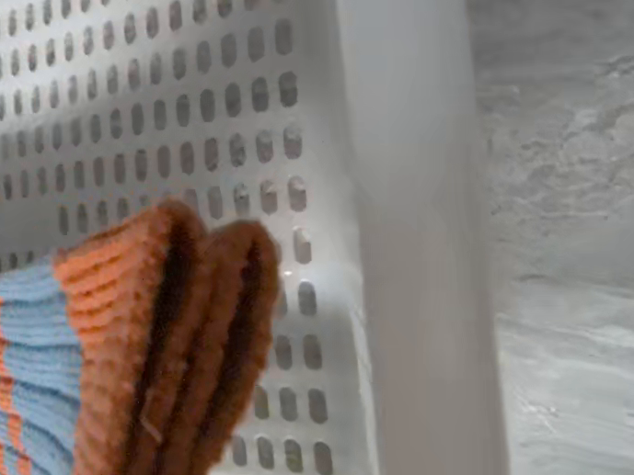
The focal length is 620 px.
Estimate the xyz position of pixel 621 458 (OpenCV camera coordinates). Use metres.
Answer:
(0.075, 0.053, 0.189)

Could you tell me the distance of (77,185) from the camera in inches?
8.96

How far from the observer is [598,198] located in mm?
187

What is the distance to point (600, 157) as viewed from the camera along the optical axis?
0.610ft

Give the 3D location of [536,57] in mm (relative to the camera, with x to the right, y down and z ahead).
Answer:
(56, -46, 188)

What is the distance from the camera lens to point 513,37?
0.620 feet

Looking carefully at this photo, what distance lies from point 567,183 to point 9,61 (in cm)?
20.4

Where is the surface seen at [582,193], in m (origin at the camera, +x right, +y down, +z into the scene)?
(0.067, -0.011, 0.187)

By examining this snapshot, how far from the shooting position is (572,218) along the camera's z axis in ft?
0.618

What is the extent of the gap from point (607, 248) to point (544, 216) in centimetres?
1.6

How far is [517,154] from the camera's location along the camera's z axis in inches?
7.51

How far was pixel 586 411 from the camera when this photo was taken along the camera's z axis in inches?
7.47

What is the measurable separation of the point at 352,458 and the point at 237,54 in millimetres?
129

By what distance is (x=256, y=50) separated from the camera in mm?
208

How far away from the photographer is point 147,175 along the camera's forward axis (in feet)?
0.720
